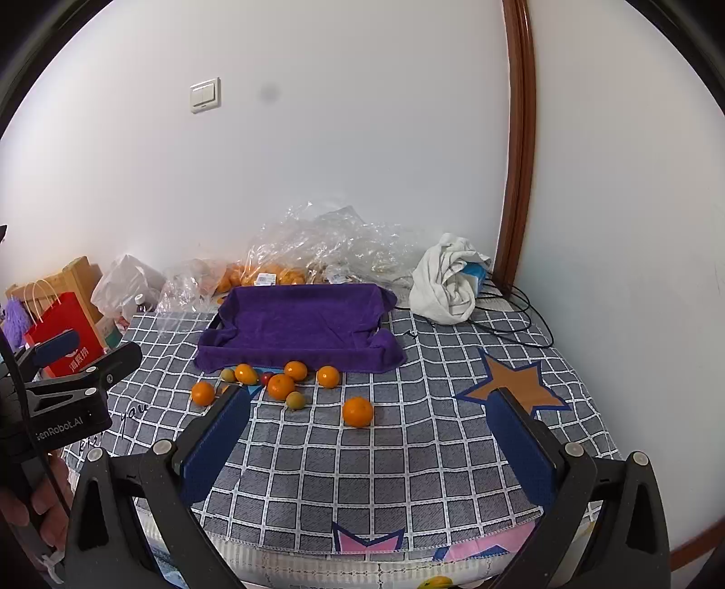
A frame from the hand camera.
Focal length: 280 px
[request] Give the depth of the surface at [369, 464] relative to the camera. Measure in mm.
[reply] 305 millimetres.
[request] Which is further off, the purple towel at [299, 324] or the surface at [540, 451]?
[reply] The purple towel at [299, 324].
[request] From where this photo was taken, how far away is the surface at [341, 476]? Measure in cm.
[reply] 29.2 centimetres.
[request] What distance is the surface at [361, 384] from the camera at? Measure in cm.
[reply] 42.0 centimetres.
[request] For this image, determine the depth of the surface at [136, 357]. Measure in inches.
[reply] 5.3 inches.
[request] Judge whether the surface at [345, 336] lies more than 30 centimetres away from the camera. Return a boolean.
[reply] True
